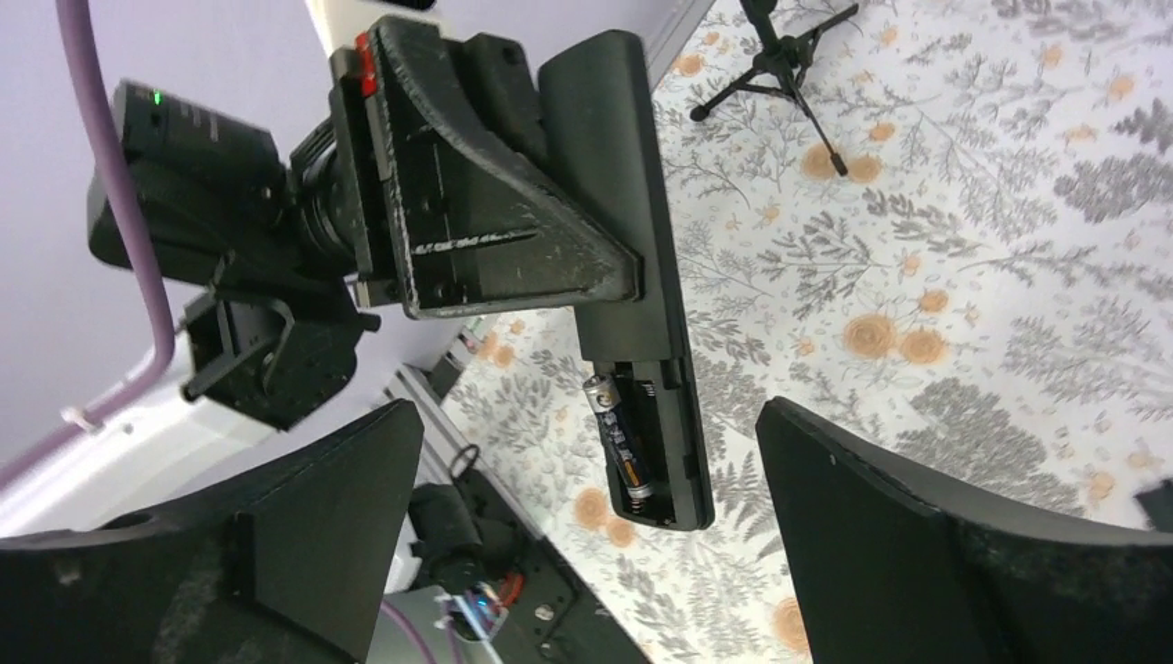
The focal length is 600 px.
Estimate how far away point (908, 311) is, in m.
0.487
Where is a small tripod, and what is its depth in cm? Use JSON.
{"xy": [783, 61], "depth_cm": 54.8}
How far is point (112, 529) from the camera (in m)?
0.071
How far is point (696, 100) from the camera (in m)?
0.676
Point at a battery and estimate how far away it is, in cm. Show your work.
Position in the image: (601, 388)
Opposite edges: (595, 375), (642, 501)
Size in pixels = sqrt((642 - 595)**2 + (501 - 375)**2) = 134 px
True size ~ 4.3 cm
Depth = focal length * true size / size in pixels = 600 * 4.3 / 134 = 19.3 cm
